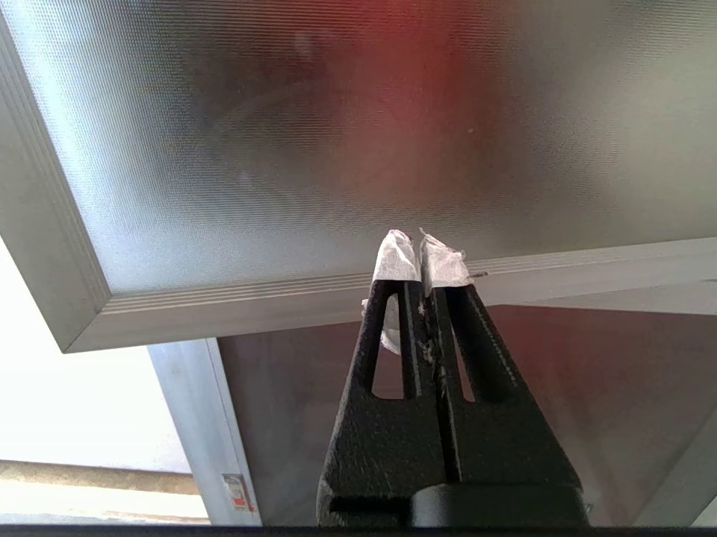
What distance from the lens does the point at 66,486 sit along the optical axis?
41.18 inches

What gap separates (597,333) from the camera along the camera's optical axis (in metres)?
0.394

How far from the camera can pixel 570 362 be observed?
41.5 cm

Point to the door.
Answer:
(316,149)

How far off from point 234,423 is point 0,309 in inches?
20.26

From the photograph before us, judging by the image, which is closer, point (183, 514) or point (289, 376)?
point (289, 376)

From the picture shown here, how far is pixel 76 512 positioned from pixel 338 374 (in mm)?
989

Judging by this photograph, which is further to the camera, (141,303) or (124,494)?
(124,494)

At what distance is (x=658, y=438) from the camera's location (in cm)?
46.7

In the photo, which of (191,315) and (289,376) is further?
(289,376)

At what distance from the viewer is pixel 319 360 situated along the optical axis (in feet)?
1.464

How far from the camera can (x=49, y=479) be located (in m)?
1.051

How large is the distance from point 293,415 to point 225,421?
7.6 centimetres

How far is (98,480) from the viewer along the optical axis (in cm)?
104.2

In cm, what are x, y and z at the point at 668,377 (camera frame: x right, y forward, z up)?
(27.7, 41.4, -9.8)

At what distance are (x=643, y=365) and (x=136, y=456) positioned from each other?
38.43 inches

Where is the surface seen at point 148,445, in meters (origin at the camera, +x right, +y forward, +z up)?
(-0.421, 0.980, -0.357)

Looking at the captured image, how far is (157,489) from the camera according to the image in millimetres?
1026
